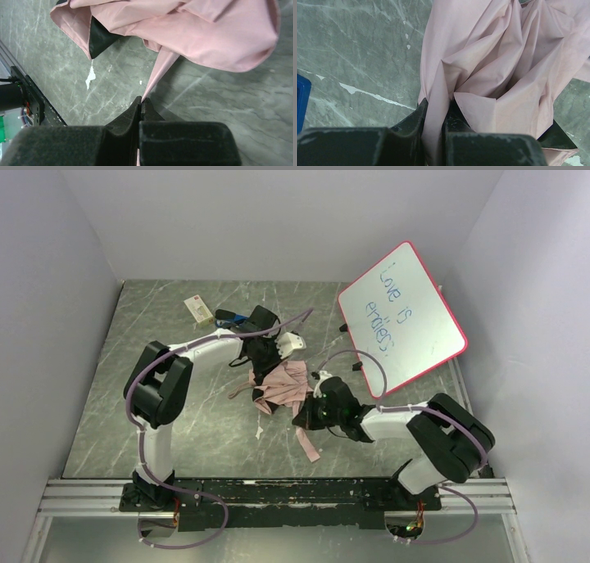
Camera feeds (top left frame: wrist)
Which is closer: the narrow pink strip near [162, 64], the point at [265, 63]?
point at [265, 63]
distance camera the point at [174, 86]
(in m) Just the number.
0.133
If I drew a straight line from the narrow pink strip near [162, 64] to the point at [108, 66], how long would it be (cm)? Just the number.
8.4
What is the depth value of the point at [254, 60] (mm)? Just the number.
86
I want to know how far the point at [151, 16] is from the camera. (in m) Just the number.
0.112
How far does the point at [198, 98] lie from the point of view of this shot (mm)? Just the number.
121
